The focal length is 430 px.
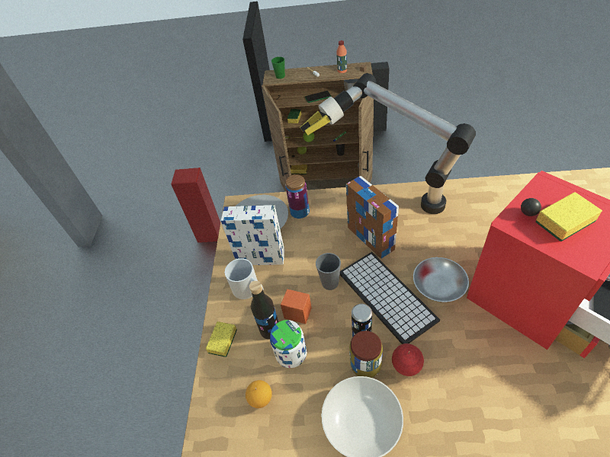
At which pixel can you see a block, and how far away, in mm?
(296, 306), 1204 mm

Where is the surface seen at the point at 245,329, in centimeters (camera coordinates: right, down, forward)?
(-17.4, 29.4, 126.2)

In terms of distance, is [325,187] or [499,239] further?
[325,187]

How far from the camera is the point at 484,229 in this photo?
1.412 m

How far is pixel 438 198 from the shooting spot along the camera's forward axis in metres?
1.441

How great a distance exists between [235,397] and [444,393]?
0.532 meters

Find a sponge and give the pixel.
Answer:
(221, 339)

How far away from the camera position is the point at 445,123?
128.1 cm

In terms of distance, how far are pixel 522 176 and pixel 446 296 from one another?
0.606 meters

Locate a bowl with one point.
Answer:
[362, 417]

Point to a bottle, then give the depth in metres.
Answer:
(262,309), 1.122 metres

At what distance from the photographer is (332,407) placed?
107.0 centimetres

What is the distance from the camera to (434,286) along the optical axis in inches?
50.66

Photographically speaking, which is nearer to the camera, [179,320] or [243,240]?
[243,240]

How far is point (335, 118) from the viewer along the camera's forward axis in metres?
1.550

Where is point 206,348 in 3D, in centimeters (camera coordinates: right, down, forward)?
(-27.4, 33.3, 120.3)

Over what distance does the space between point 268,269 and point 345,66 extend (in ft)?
5.020

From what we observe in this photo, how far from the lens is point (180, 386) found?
84.87 inches

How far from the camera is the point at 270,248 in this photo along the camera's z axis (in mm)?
1340

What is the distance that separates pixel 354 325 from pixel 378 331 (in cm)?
11.9

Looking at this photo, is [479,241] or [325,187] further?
[325,187]
